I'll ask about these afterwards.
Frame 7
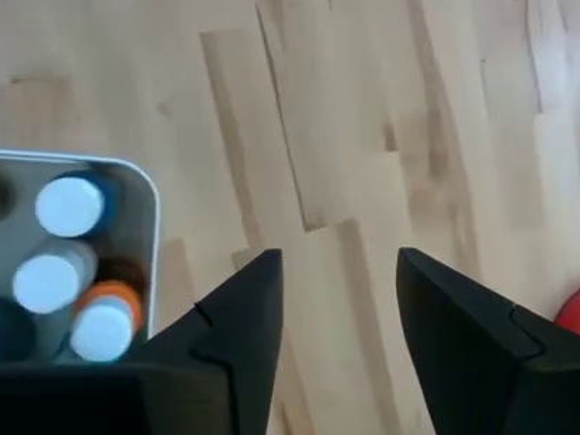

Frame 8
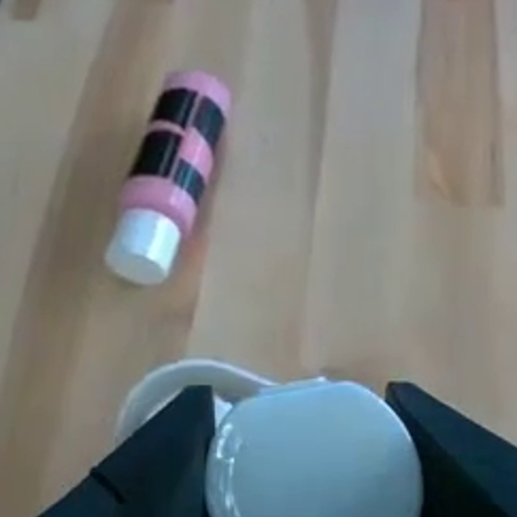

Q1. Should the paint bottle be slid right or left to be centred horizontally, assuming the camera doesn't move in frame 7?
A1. right

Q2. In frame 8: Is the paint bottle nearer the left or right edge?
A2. left

